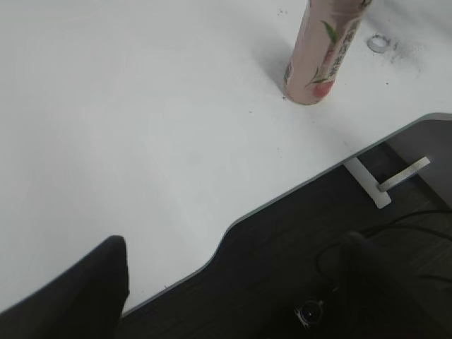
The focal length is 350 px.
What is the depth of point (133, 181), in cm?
32.3
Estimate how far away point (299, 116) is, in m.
0.379
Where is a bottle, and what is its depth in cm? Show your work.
Location: (330, 22)
Edge pixels: (298, 34), (344, 55)
Apparent span = √((344 - 298)² + (55 - 34)²) = 51 px
Real span ≈ 4.9 cm
Depth = focal length · real span / apparent span = 350 · 4.9 / 51 = 33.6 cm
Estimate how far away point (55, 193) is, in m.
0.313
